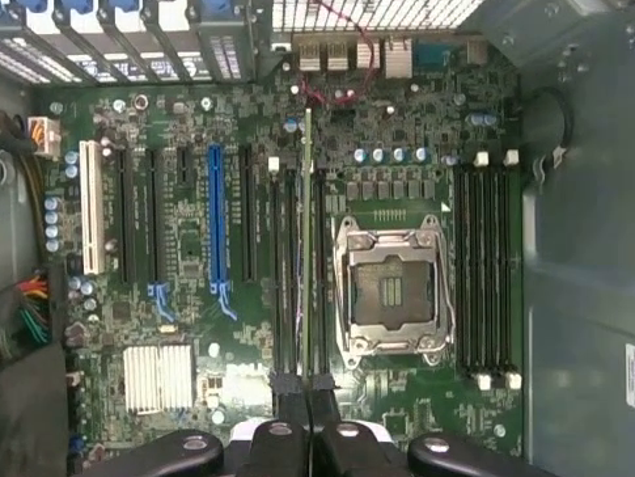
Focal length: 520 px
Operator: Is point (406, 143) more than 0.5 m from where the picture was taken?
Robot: No.
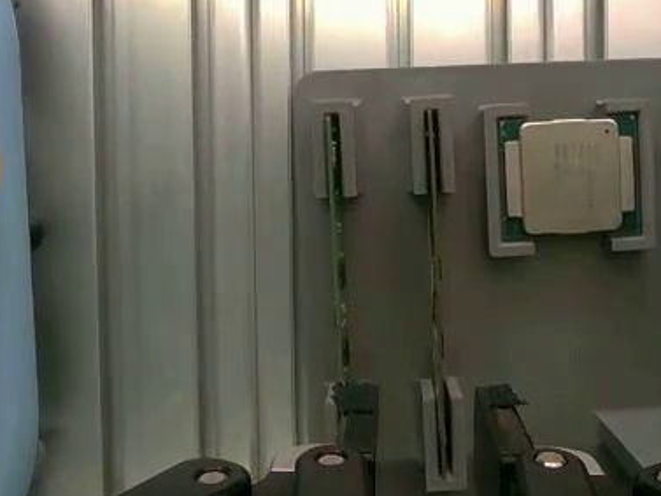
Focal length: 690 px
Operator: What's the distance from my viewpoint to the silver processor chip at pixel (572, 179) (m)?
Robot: 0.253
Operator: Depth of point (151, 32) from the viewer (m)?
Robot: 0.280
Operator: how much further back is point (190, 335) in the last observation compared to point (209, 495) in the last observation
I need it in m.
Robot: 0.192
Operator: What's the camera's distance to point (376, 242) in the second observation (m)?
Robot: 0.274
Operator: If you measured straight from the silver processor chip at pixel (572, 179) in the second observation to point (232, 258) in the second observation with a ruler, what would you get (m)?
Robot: 0.138
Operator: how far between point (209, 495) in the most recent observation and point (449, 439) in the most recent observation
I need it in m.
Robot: 0.178
